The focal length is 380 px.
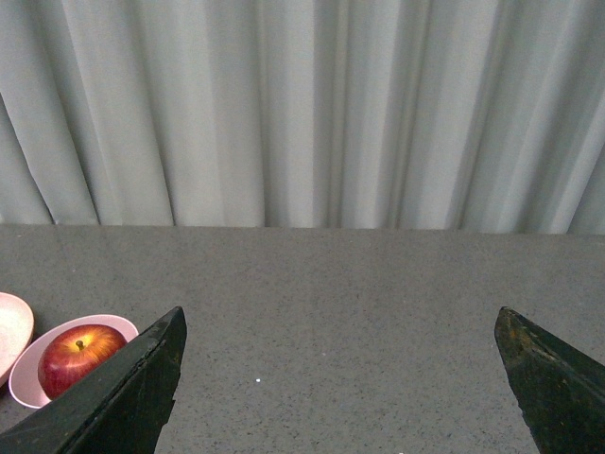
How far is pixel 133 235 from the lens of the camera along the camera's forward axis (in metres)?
0.685

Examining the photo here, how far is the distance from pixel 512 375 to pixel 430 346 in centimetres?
40.3

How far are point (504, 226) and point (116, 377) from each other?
0.787 meters

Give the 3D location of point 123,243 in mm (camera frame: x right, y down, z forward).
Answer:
(-320, 21, 667)

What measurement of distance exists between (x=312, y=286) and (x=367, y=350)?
0.460ft

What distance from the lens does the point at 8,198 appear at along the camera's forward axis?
0.691m

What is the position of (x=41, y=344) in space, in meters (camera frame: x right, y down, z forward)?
(-0.290, 0.125, 0.413)

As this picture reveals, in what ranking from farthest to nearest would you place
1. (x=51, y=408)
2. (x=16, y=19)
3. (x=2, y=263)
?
(x=2, y=263)
(x=16, y=19)
(x=51, y=408)

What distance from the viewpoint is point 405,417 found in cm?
38.3

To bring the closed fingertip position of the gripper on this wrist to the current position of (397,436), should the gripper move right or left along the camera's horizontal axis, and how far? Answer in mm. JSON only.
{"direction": "right", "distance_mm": 85}

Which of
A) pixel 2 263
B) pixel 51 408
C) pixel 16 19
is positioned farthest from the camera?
pixel 2 263

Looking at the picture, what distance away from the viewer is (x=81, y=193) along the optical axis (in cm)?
68.8

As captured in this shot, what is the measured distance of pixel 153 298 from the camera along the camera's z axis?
542 mm

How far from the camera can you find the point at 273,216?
73.8 cm

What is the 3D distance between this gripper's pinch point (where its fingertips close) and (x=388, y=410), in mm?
343

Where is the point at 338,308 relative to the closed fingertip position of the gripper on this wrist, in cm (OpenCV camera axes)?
(4.2, 8.4, 42.2)

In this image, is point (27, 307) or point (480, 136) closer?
point (27, 307)

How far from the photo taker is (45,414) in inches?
2.49

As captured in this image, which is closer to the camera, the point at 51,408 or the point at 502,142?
the point at 51,408

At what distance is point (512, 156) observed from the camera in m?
0.662

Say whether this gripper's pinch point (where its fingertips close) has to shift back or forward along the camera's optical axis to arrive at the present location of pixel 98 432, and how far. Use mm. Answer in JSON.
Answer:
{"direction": "back", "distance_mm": 36}

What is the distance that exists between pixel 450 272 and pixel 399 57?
1.135ft

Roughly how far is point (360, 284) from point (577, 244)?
0.427 m

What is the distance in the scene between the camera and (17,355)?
43.4cm

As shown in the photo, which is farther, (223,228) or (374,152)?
(223,228)

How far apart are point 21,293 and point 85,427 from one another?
0.625 m

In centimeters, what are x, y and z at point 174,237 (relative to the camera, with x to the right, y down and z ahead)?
(-23.3, 1.1, 68.2)
